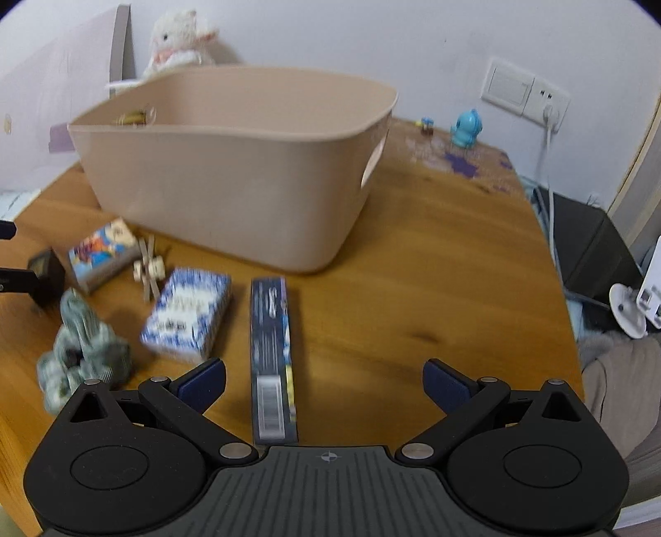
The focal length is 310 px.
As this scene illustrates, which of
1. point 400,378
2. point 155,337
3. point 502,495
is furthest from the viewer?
point 400,378

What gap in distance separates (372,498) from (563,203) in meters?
0.641

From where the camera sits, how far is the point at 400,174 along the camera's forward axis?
0.361 meters

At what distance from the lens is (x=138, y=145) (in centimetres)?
16.1

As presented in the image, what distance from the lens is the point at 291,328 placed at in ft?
0.693

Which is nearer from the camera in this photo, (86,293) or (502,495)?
(502,495)

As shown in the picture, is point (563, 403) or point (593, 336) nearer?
point (563, 403)

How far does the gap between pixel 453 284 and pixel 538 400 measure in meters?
0.189

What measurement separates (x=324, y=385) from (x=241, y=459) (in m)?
0.136

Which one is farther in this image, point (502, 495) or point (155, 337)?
point (155, 337)

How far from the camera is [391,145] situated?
421mm

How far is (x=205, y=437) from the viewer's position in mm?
61

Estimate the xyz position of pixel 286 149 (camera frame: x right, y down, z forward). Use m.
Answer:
(-0.022, -0.071, 0.144)

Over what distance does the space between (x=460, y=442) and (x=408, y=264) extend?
0.693 feet

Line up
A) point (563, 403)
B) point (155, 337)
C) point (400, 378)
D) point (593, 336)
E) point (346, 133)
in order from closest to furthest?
point (563, 403), point (346, 133), point (155, 337), point (400, 378), point (593, 336)

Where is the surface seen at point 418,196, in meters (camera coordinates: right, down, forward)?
(0.101, -0.107, 0.333)

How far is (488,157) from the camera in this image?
45.4 cm

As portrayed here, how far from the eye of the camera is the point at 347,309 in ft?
0.738

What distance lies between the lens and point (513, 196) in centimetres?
37.3

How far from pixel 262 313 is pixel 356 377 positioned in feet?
0.236

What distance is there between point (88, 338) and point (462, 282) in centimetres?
28.4

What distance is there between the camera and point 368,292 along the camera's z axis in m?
0.237

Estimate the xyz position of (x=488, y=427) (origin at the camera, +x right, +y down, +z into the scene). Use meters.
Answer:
(0.044, 0.038, 0.072)
